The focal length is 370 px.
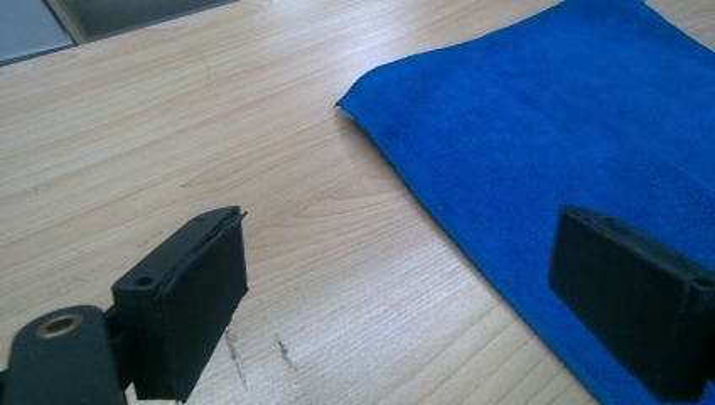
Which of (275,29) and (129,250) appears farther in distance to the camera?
(275,29)

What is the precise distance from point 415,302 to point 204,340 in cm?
12.9

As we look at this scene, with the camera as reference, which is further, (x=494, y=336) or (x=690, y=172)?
(x=690, y=172)

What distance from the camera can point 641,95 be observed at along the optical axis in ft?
0.916

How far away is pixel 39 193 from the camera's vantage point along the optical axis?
0.706ft

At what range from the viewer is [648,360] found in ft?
0.226

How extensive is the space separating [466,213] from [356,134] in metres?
0.090

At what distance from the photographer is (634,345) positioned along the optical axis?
72 millimetres

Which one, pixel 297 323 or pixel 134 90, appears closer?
pixel 297 323

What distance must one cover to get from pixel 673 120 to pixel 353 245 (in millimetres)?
255

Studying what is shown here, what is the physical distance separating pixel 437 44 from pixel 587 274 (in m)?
0.273

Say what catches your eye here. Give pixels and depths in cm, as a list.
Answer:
- cloth [547,108]: 26.7 cm

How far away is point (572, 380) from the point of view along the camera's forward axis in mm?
167

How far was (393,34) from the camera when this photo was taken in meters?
0.317

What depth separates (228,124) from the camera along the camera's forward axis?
25.1 cm

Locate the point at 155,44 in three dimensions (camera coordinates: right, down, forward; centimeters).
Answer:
(-16.6, -13.0, 29.9)

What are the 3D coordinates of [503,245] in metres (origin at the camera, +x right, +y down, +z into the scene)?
(0.081, 0.024, 0.204)

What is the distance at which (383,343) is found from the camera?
174 millimetres
